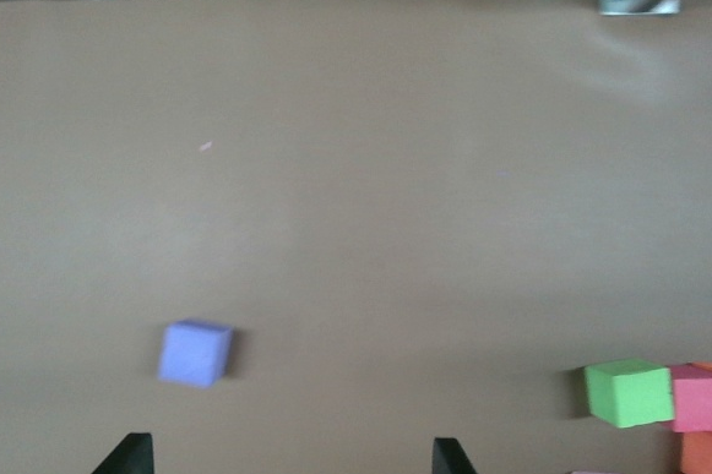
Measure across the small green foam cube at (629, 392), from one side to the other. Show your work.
Actual size ≈ 7.3 cm
Edges: (625, 361), (634, 425)
Apparent size = √((634 − 625)² + (425 − 361)²) = 65 px
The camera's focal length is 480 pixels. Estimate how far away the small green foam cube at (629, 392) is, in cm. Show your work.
Depth = focal length × actual size ÷ apparent size = 480 × 7.3 ÷ 65 = 53.9 cm
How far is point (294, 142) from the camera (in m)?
0.571
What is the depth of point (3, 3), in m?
0.573
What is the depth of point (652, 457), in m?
0.576
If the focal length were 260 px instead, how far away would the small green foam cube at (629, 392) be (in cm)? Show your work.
Depth = focal length × actual size ÷ apparent size = 260 × 7.3 ÷ 65 = 29.2 cm
